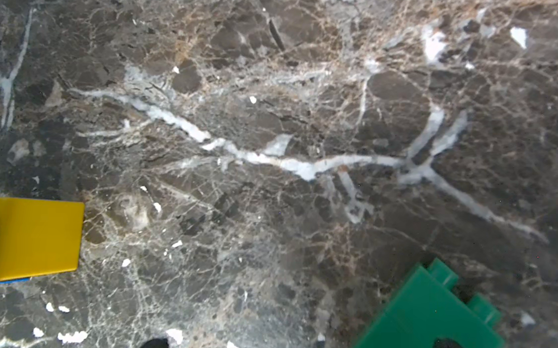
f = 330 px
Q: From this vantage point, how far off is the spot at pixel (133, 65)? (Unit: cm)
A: ~18.1 centimeters
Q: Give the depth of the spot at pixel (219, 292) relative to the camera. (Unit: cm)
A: ~15.1 centimeters
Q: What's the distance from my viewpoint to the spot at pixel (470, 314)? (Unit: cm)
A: ~10.5 centimeters
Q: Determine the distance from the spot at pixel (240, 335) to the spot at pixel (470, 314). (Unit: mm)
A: ~90 millimeters
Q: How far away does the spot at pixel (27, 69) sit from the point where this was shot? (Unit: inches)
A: ~8.1 inches
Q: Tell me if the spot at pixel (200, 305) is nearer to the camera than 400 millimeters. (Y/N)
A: Y
